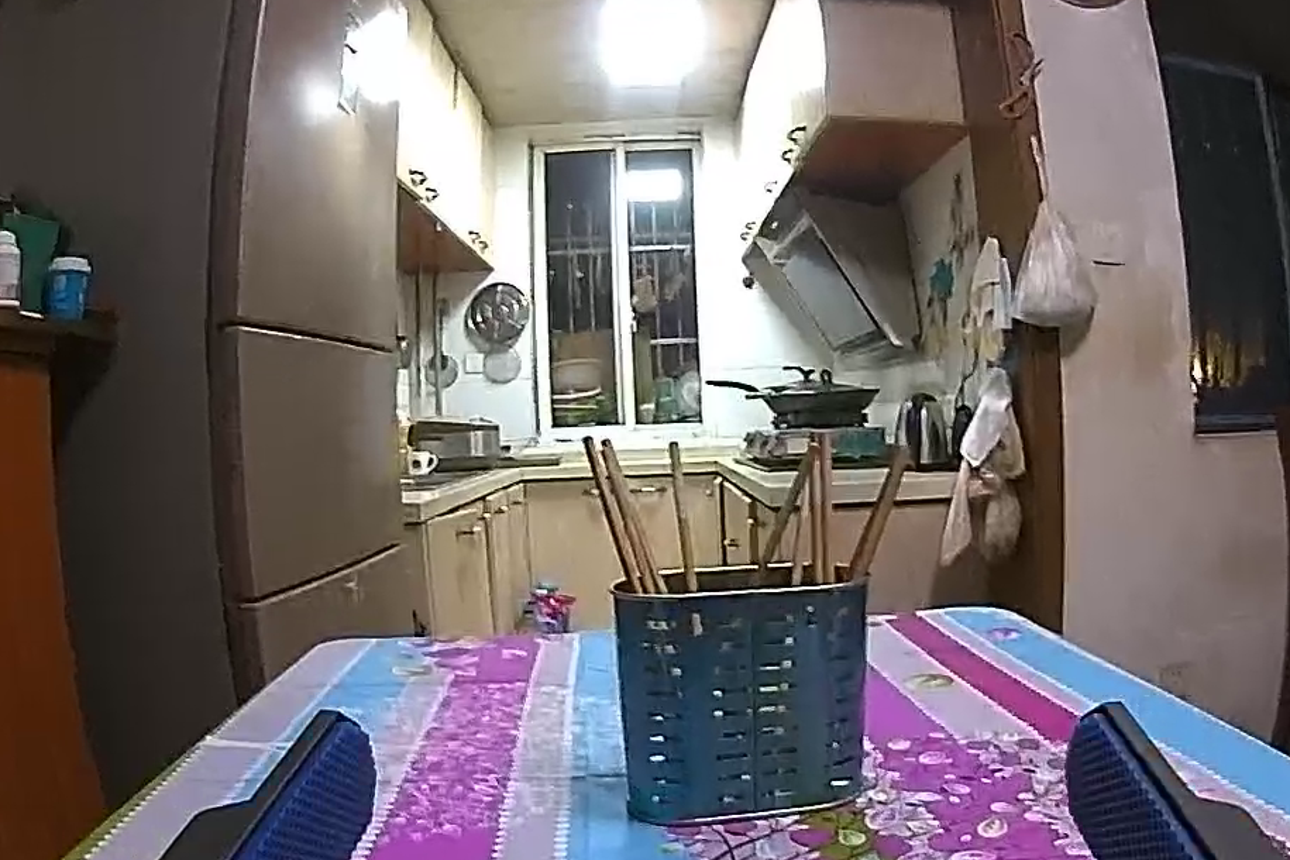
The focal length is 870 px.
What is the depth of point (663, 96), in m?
3.482
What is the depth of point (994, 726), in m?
0.599
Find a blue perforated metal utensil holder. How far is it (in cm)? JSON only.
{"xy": [738, 685], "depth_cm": 47.6}
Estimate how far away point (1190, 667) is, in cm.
177.0
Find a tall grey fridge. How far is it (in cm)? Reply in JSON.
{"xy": [167, 100], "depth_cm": 94.5}
